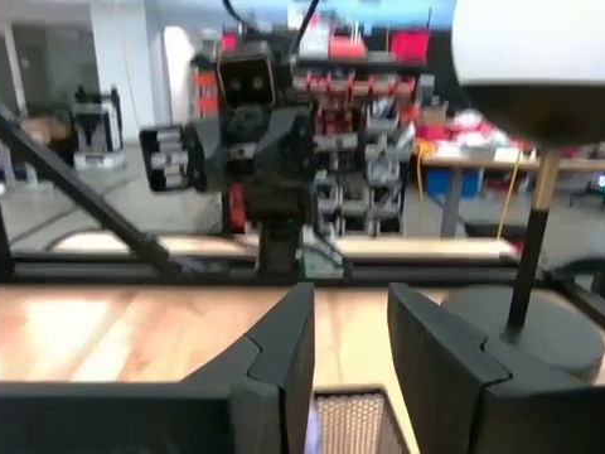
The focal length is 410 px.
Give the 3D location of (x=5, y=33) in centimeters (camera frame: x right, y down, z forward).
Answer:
(-310.2, -202.4, 428.3)

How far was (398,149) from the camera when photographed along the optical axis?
2013mm

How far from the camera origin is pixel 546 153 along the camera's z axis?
35.1 cm

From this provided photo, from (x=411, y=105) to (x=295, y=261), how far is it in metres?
1.69

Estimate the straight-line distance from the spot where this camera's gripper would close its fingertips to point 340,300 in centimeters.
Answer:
39.1

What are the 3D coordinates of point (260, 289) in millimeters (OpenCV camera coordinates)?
(-53, 79, 517)

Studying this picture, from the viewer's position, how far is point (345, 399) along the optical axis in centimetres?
20.7

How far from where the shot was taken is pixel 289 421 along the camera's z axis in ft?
0.21

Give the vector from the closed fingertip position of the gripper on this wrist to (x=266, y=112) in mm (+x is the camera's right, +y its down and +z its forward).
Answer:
(-42, -112, 225)

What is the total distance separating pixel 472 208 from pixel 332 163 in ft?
11.00

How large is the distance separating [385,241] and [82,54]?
4.97 metres

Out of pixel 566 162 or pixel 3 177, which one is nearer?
pixel 566 162

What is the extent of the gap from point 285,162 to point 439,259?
34.1 cm

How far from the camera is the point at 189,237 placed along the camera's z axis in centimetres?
67.4

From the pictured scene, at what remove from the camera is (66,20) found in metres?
4.37

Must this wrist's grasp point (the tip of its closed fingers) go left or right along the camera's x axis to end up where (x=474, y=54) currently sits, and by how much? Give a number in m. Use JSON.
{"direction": "right", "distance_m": 0.125}

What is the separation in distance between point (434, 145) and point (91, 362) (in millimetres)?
2204

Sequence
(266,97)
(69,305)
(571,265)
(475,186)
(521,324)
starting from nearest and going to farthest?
(266,97)
(521,324)
(69,305)
(571,265)
(475,186)

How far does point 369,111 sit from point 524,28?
5.714ft

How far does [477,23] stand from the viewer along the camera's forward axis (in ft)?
1.03

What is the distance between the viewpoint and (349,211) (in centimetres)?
215.6

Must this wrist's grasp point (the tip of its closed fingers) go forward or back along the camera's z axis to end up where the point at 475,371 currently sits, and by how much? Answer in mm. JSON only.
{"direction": "back", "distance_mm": 48}

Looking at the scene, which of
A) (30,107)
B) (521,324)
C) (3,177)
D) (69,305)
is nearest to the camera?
(521,324)

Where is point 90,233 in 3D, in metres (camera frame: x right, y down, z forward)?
(-0.346, 0.011, 0.667)

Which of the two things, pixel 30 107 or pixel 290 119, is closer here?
pixel 290 119

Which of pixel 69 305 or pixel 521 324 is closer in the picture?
pixel 521 324

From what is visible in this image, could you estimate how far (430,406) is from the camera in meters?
0.08
